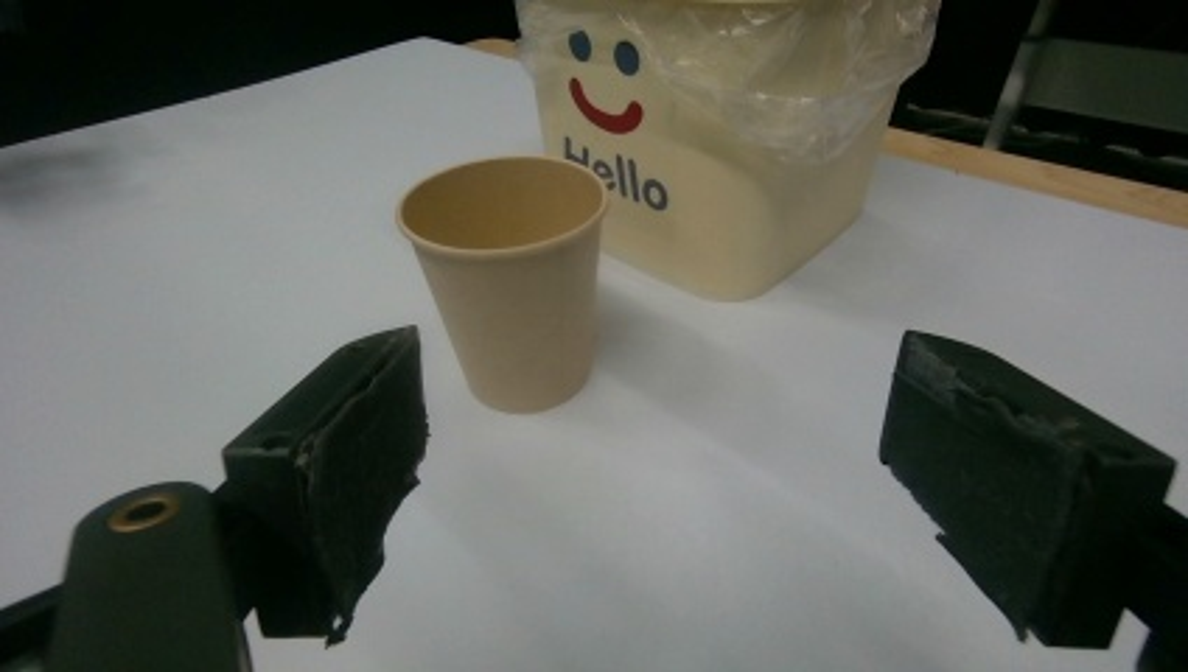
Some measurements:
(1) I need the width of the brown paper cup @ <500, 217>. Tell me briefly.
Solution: That'd be about 2.2 inches.
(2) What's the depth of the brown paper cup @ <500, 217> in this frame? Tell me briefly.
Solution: Roughly 9.9 inches.
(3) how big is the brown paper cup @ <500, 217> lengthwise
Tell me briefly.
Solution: Approximately 3.9 inches.
